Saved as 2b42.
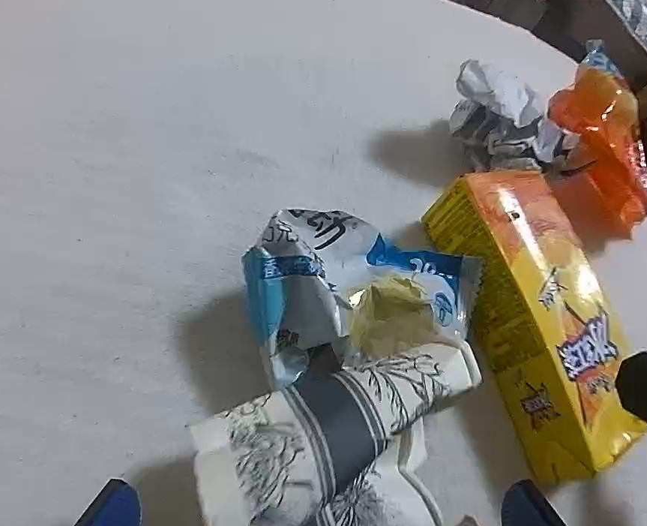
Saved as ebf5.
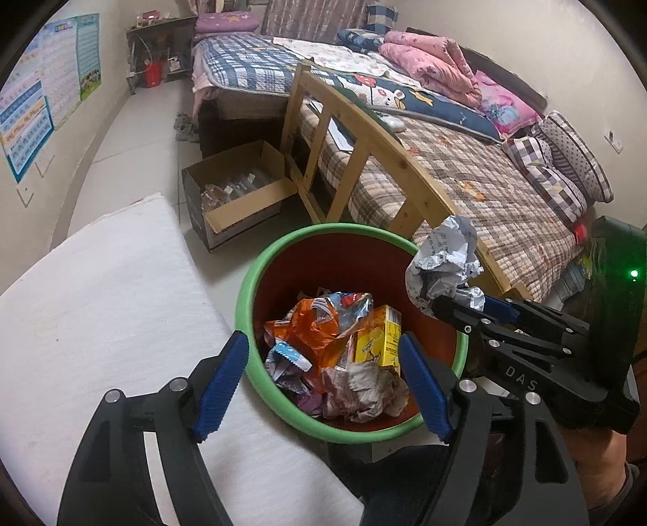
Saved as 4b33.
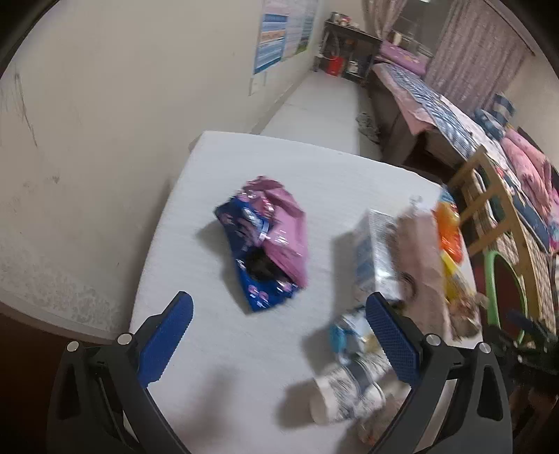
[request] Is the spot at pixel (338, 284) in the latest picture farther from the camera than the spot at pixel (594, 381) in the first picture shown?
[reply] yes
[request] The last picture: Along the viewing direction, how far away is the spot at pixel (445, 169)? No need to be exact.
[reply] 30 inches
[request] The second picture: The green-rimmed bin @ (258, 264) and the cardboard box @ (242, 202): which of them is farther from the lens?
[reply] the cardboard box
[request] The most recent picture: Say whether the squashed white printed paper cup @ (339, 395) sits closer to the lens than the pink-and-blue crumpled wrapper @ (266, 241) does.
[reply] yes
